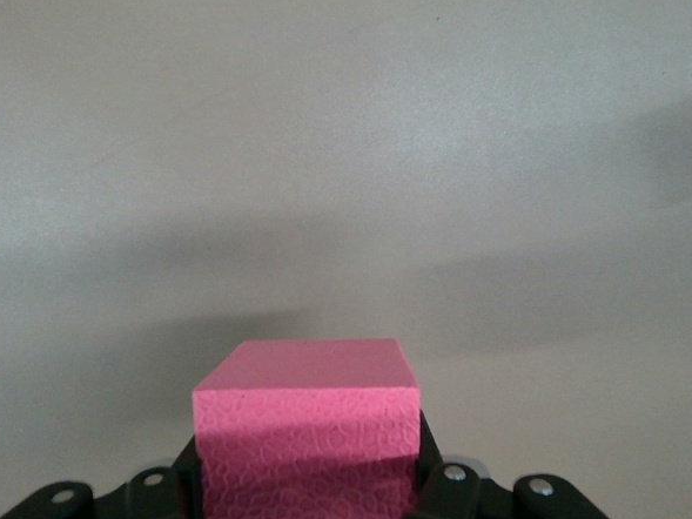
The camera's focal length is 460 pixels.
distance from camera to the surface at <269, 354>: 16.9 cm.
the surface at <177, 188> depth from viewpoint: 28.9 cm.
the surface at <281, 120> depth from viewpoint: 28.5 cm.
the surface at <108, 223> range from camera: 29.1 cm.
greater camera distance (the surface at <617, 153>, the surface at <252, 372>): The surface at <617, 153>.
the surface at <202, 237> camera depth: 29.5 cm.
